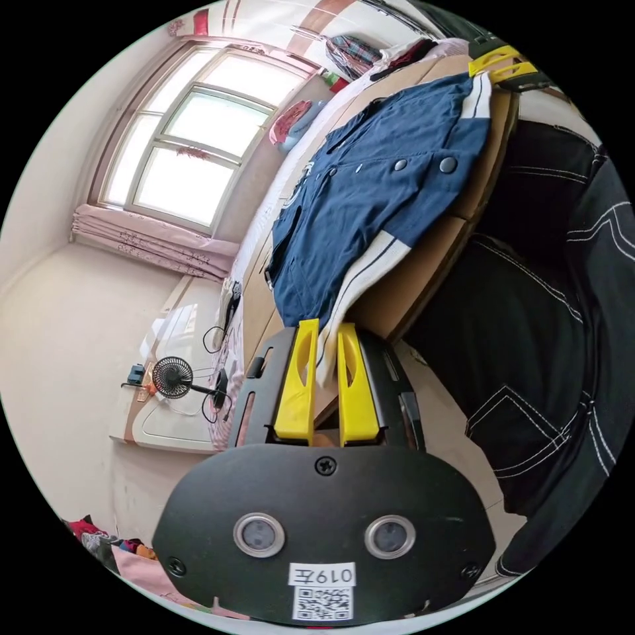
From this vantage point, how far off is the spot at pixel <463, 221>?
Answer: 14.6 cm.
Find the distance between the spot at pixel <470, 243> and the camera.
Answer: 16.0 cm.
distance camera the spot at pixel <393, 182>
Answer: 21.8 cm.
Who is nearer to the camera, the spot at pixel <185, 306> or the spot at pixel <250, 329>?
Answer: The spot at pixel <250, 329>.
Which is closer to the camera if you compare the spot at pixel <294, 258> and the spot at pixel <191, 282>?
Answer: The spot at pixel <294, 258>.
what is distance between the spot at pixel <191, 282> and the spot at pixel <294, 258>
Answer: 278.9 cm.
